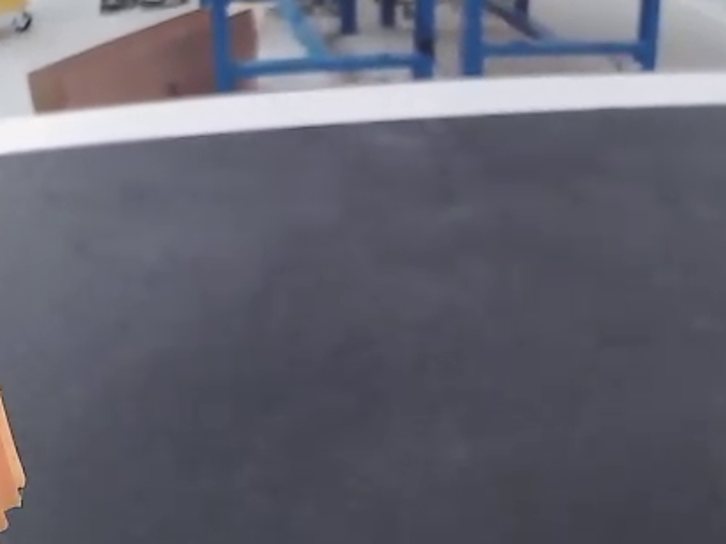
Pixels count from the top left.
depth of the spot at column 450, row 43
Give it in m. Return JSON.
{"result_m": 3.95}
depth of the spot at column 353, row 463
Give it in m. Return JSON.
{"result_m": 0.49}
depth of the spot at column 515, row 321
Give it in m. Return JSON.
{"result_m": 0.61}
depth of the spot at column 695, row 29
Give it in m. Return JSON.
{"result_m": 4.99}
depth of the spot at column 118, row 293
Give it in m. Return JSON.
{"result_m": 0.65}
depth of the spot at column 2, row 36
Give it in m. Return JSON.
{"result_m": 4.48}
